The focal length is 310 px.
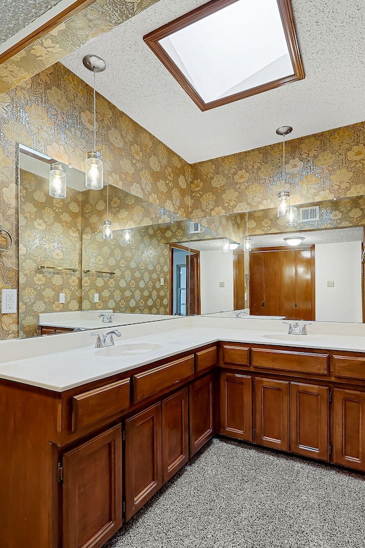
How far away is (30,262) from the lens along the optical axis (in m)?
1.74

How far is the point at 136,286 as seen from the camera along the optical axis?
2587mm

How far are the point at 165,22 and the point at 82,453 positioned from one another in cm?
220

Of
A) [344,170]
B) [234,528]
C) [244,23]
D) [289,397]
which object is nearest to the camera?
[234,528]

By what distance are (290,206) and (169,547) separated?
260cm

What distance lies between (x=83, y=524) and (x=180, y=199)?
9.16 ft

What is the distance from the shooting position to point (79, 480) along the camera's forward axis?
1262 mm

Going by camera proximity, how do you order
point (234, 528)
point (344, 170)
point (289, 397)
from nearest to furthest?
1. point (234, 528)
2. point (289, 397)
3. point (344, 170)

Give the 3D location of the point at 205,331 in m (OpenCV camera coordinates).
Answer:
(0.22, 0.54, 2.87)

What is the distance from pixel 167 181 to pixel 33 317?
1.95 metres

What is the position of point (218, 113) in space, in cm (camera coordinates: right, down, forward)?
(29, -128, 254)

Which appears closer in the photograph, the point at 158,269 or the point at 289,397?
the point at 289,397

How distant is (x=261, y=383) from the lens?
232 cm

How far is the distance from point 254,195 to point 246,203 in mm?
105

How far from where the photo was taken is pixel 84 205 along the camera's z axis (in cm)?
208

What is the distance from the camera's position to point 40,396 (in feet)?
4.01

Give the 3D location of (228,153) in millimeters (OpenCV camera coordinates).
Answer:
(468, -1229, 3226)

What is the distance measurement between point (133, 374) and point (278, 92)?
7.10 ft

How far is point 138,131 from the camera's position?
275cm

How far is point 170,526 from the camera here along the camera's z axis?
155 centimetres

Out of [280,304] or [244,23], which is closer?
[244,23]

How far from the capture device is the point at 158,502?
5.68 ft

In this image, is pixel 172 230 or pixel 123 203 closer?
pixel 123 203
